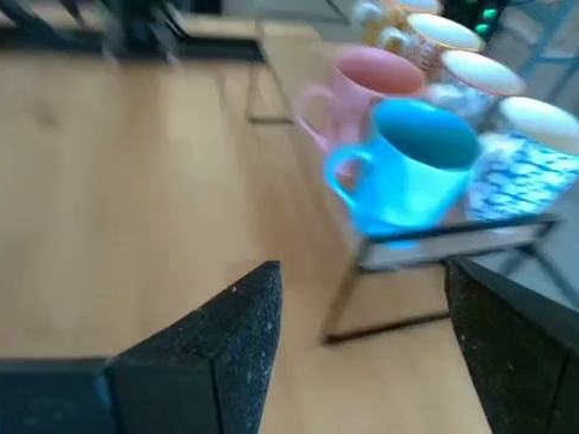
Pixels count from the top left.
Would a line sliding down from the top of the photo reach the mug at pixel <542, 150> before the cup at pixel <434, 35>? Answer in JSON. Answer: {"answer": "no"}
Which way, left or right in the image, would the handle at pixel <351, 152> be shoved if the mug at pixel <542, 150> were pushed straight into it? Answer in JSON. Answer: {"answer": "left"}
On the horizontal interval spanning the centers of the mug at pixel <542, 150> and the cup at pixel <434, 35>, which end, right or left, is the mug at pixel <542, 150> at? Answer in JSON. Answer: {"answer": "right"}
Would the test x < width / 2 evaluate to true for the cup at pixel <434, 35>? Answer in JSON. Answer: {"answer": "no"}
